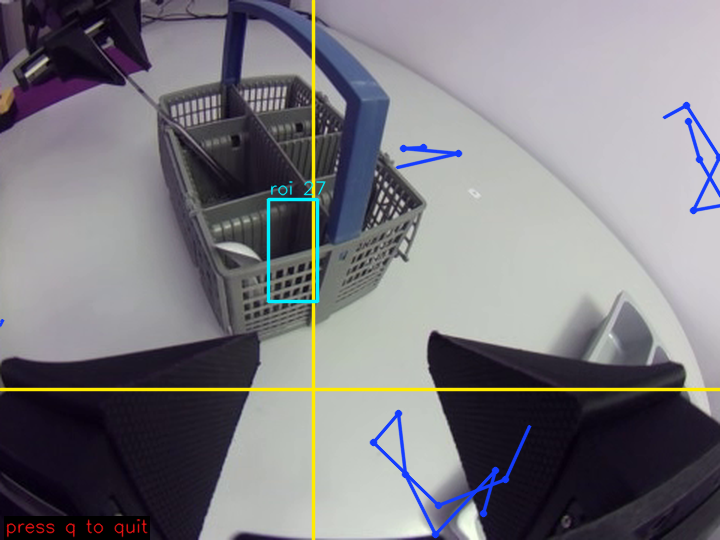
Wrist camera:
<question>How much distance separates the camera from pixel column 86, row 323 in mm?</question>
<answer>229</answer>
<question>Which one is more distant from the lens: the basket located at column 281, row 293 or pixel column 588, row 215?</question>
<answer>pixel column 588, row 215</answer>
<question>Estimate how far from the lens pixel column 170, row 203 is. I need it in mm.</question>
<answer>327</answer>
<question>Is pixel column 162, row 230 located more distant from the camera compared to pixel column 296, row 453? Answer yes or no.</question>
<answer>Yes</answer>
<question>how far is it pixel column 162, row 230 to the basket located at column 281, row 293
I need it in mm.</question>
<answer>186</answer>
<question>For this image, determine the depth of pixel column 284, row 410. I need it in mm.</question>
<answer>244</answer>
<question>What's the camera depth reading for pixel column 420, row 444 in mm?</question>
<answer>252</answer>
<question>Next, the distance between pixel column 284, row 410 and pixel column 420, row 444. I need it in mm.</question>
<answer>114</answer>
